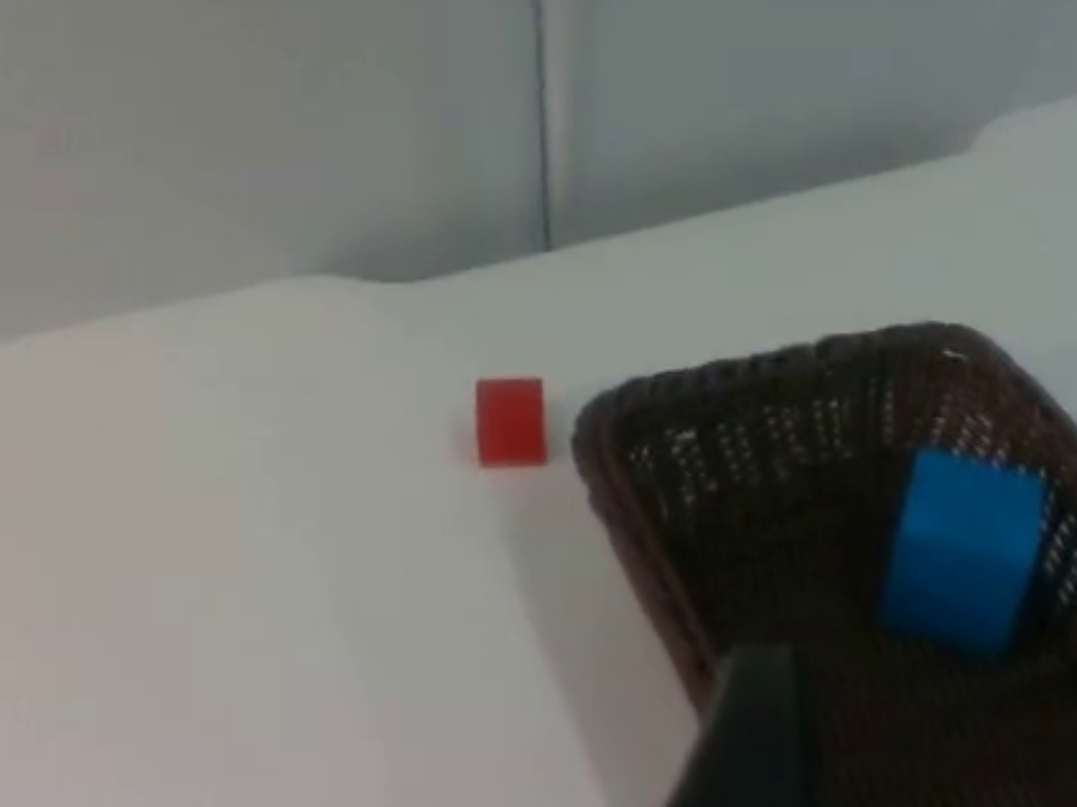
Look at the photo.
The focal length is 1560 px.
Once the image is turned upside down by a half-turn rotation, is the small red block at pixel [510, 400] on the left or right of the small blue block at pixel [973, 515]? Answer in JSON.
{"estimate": "right"}

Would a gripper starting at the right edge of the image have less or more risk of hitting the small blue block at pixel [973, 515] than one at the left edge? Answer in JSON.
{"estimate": "more"}

